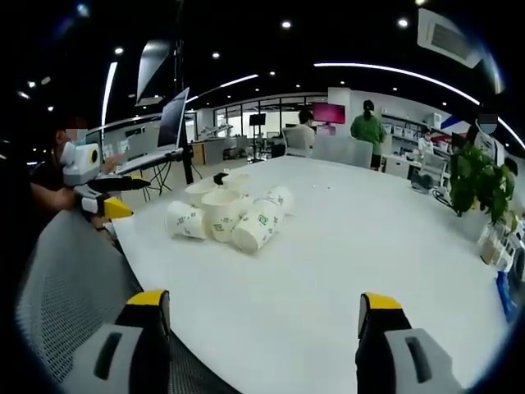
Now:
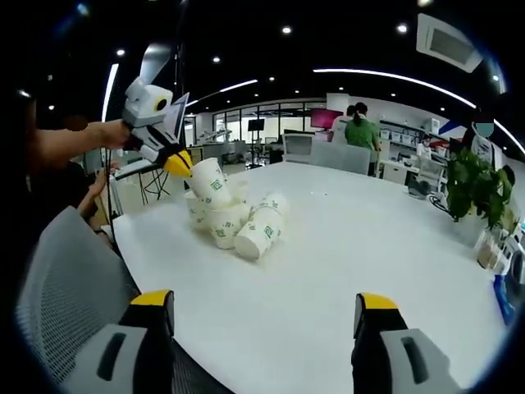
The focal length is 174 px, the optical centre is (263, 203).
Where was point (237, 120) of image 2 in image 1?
[238, 115]
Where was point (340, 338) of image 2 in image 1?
[342, 334]
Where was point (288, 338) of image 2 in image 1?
[287, 333]
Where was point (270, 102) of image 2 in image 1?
[271, 96]
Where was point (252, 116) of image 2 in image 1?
[253, 111]
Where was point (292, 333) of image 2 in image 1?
[291, 328]
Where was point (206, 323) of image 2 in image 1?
[205, 318]
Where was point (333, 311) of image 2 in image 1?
[333, 306]
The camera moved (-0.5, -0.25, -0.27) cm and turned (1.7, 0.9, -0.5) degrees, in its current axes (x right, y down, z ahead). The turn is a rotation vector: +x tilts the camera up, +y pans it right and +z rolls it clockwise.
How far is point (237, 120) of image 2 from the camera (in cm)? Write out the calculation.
Match in image 1: (238, 115)
Lens distortion: too large to triangulate
Estimated depth ≈ 479.1 cm
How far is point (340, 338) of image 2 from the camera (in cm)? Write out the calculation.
Match in image 1: (342, 334)
Lens distortion: too large to triangulate
Estimated depth ≈ 13.8 cm
